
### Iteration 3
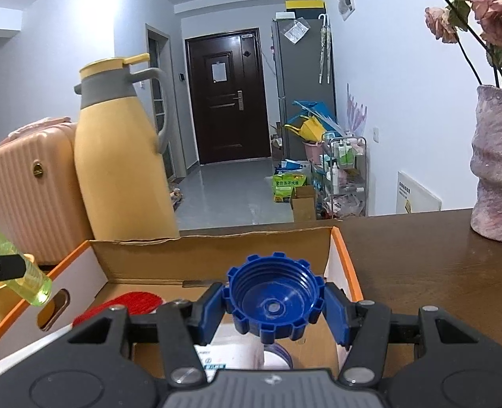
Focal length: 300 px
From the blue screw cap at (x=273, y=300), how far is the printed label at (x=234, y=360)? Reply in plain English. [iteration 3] Around 5.5 centimetres.
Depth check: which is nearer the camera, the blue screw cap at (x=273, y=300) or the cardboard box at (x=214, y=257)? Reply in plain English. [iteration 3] The blue screw cap is closest.

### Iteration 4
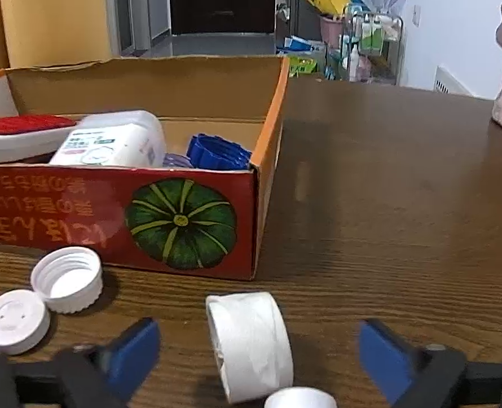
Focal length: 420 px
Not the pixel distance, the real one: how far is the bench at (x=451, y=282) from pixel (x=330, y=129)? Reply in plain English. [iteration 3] Just about 212.3 centimetres.
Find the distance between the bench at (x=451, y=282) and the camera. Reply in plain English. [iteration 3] The bench at (x=451, y=282) sits about 28.5 centimetres away.
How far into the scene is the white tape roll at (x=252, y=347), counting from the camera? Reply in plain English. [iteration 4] 14.6 centimetres, roughly.
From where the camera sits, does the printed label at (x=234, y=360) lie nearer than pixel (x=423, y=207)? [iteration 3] yep
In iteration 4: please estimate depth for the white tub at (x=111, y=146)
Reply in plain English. Looks like 23.7 centimetres.
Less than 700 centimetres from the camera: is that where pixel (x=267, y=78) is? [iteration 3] yep
